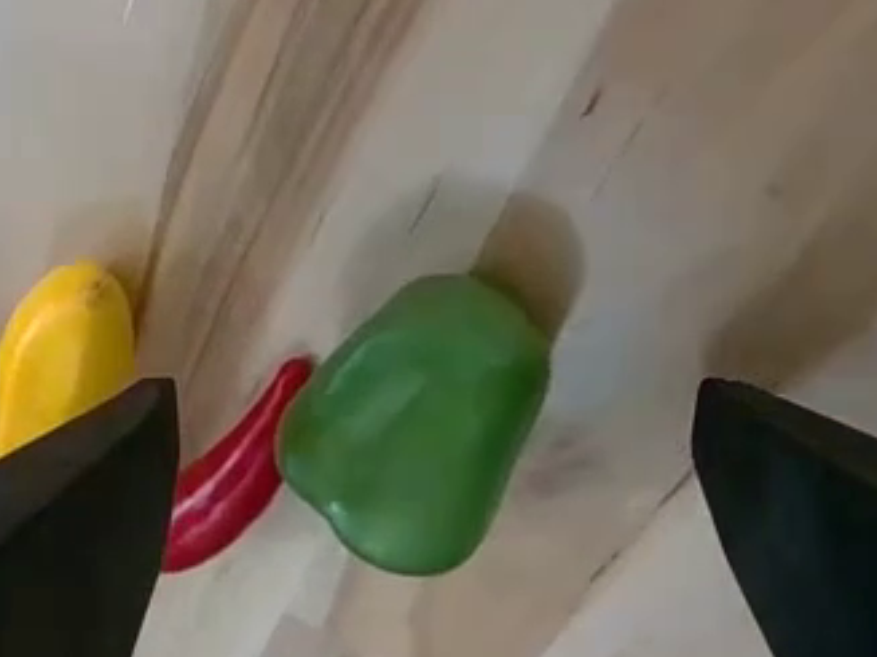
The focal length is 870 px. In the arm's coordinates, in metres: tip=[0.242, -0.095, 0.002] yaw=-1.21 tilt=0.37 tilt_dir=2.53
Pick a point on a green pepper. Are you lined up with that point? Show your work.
Green pepper: at (411, 416)
Where the gripper would land: (442, 413)
Offset right in the picture ≈ -0.003 m
Offset up in the picture ≈ 0.004 m
Picture right, in the arm's axes = (cos(yaw), sin(yaw)) = (cos(-1.21), sin(-1.21)) = (0.353, -0.936)
Picture up, in the arm's axes = (-sin(yaw), cos(yaw)) = (0.936, 0.353)
Move = offset right × picture right + offset up × picture up = -0.003 × (0.353, -0.936) + 0.004 × (0.936, 0.353) = (0.003, 0.004) m
New position = tip + move = (0.242, -0.095) + (0.003, 0.004) = (0.245, -0.091) m
Length of the move = √(0.003² + 0.004²) = 0.005 m
Lined up (within 0.02 m)? 0.005 < 0.02, so yes
